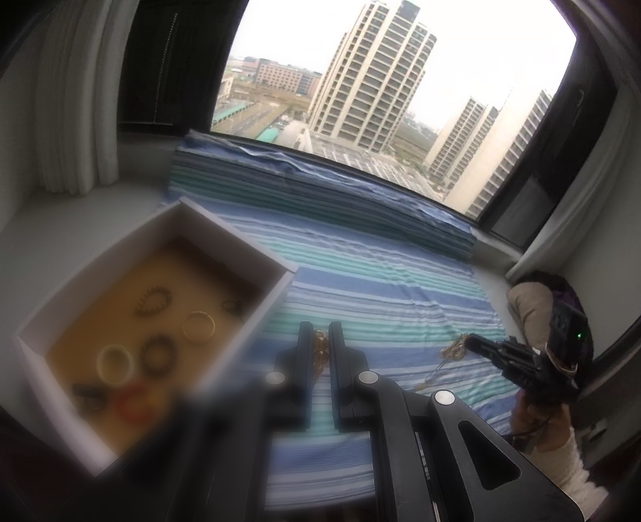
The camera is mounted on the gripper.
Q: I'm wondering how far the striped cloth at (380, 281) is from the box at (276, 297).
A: About 0.366 meters, straight-line.
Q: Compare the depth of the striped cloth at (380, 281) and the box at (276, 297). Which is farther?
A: The striped cloth, by depth.
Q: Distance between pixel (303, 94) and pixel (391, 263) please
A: Around 0.616 meters.
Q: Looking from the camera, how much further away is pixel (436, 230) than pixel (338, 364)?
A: Around 0.783 meters, I think.
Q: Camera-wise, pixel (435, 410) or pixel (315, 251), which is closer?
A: Pixel (435, 410) is in front.
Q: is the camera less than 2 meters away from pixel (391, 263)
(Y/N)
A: Y
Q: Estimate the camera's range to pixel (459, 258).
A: Roughly 0.966 meters from the viewpoint.
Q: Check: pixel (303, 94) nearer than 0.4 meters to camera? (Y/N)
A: N
